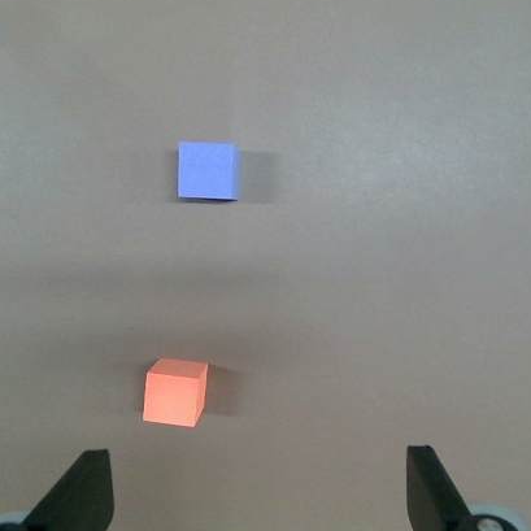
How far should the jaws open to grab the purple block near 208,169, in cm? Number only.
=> 6.6
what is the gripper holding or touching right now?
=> nothing, it's empty
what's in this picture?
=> a blue block and an orange block sit apart on a plain grey surface, with two dark gripper fingers at the bottom edge.
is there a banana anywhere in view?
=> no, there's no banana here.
